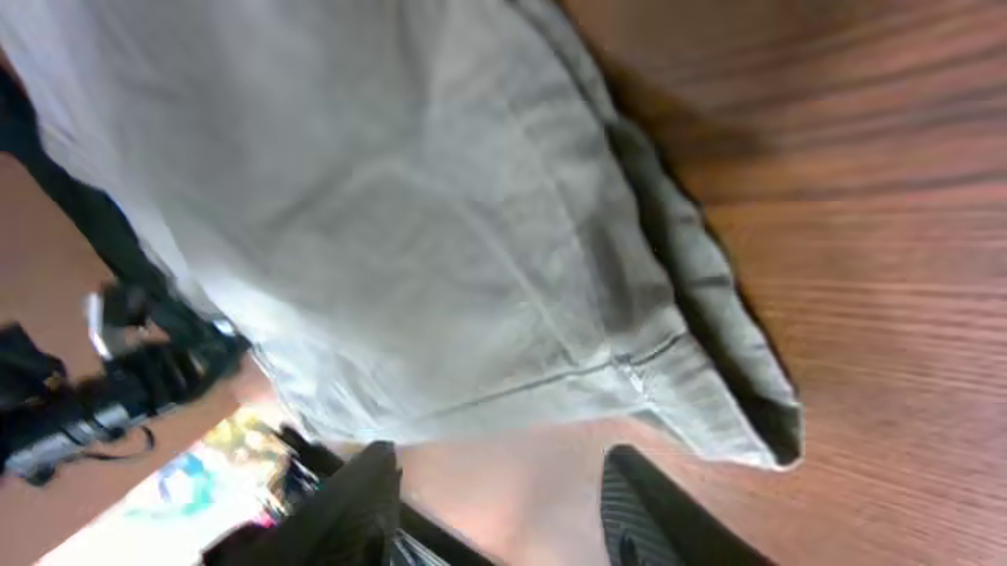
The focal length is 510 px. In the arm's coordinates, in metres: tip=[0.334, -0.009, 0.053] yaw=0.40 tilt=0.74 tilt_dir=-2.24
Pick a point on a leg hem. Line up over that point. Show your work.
Leg hem: at (710, 315)
Going straight down, the gripper lands at: (651, 287)
Gap right in the picture ~ 0.016 m
Gap up in the picture ~ -0.003 m
Picture right, in the arm's axes = (cos(yaw), sin(yaw)) = (cos(0.40), sin(0.40)) = (0.921, 0.389)
Picture up, in the arm's axes = (-sin(yaw), cos(yaw)) = (-0.389, 0.921)
Move = gap right * picture right + gap up * picture up = 0.016 * (0.921, 0.389) + (-0.003) * (-0.389, 0.921) = (0.016, 0.003) m
Target = tip + move = (0.334, -0.009) + (0.016, 0.003) = (0.350, -0.006) m
Distance to move = sqrt(0.016**2 + 0.003**2) = 0.016 m
Already lined up (within 0.02 m)? 0.016 < 0.02, so yes
